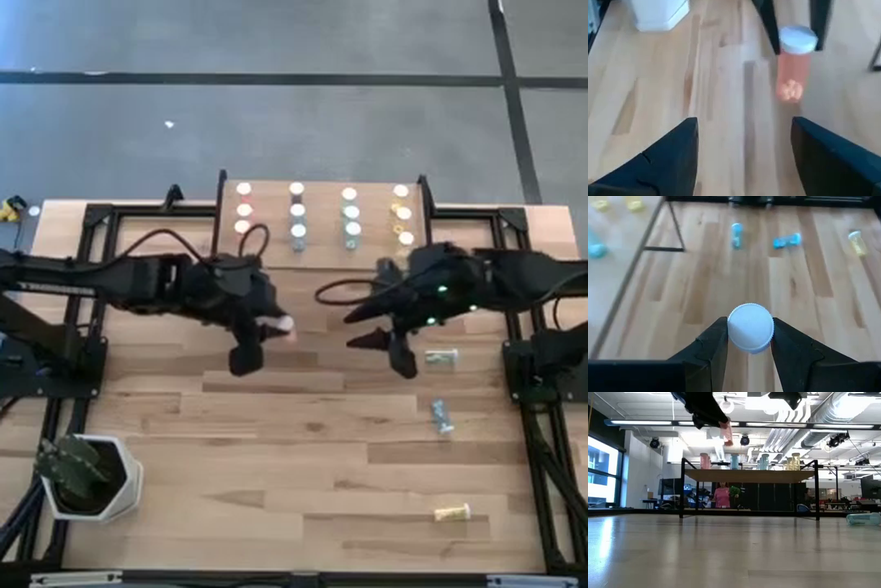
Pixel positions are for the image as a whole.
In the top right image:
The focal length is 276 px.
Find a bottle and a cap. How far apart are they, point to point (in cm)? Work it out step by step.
Bottle: pixel (791, 70), depth ≈ 20.4 cm
Cap: pixel (796, 38), depth ≈ 19.3 cm
Difference across the image ≈ 2.2 cm
Depth difference = 20.4 - 19.3 = 1.1 cm
Straight-line distance = √(difference across the image² + depth difference²) = √(2.2² + 1.1²) = 2.5 cm
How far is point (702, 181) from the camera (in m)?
0.37
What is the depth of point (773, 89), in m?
0.44
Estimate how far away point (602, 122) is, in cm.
45.5
